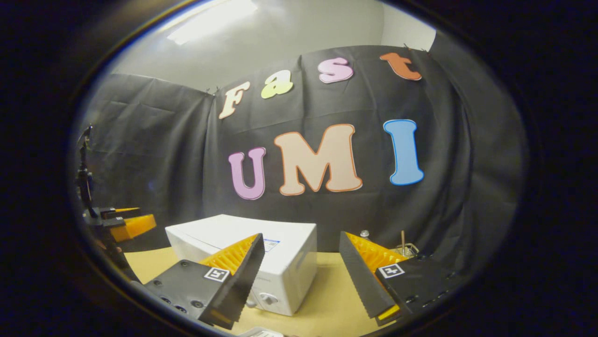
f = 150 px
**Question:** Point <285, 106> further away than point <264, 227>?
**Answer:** yes

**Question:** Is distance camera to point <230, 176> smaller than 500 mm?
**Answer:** no

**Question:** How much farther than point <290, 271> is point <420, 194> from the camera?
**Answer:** With point <290, 271> set to zero depth, point <420, 194> sits at 240 mm.

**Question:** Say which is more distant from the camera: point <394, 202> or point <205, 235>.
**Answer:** Ranking point <394, 202> and point <205, 235> by depth, the farther comes out as point <394, 202>.

